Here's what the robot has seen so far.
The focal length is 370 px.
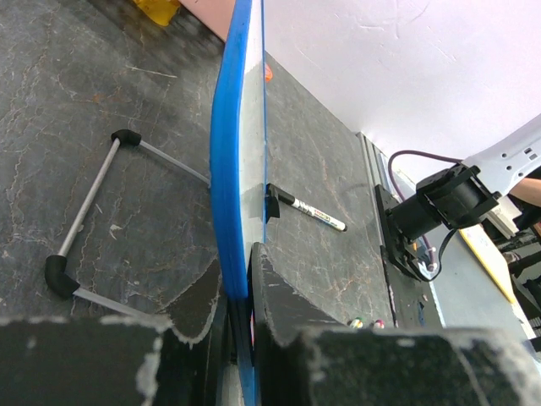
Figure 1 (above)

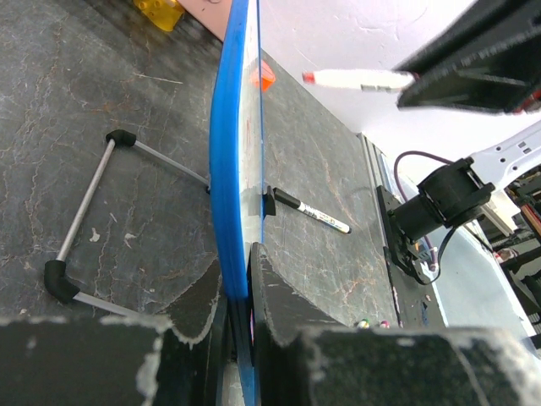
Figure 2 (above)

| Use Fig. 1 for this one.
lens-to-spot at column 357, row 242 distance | 504 mm. |
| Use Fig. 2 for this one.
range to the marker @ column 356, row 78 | 216 mm. |
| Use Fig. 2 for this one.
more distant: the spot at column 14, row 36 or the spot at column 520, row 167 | The spot at column 520, row 167. |
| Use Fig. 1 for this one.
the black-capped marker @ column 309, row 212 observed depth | 452 mm. |
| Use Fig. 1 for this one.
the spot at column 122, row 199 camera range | 265 mm. |
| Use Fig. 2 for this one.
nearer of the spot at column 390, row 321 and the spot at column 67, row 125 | The spot at column 67, row 125. |
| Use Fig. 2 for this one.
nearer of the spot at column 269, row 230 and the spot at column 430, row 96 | The spot at column 430, row 96. |
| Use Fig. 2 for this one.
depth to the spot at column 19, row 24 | 296 mm. |
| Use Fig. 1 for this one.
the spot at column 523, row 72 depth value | 753 mm. |
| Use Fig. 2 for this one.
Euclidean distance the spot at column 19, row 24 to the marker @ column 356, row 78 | 287 mm. |
